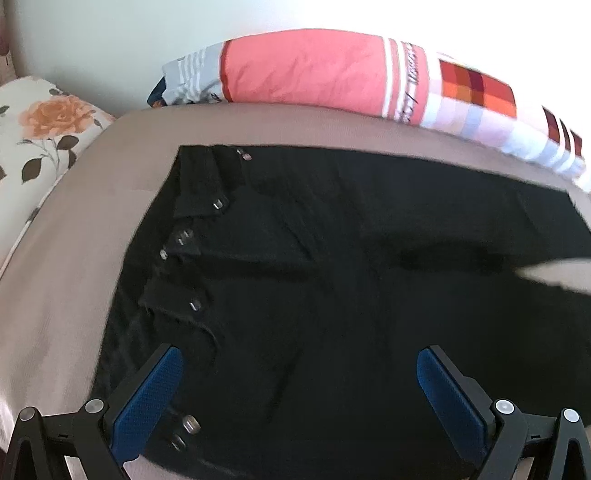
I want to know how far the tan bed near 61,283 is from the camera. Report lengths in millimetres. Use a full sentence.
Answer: The camera is separated from the tan bed near 61,283 by 234 mm.
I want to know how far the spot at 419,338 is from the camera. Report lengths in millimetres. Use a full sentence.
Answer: The camera is separated from the spot at 419,338 by 212 mm.
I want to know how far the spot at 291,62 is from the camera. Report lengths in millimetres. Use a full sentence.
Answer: The camera is separated from the spot at 291,62 by 423 mm.
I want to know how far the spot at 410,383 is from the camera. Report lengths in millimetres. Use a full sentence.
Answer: The camera is separated from the spot at 410,383 by 187 mm.
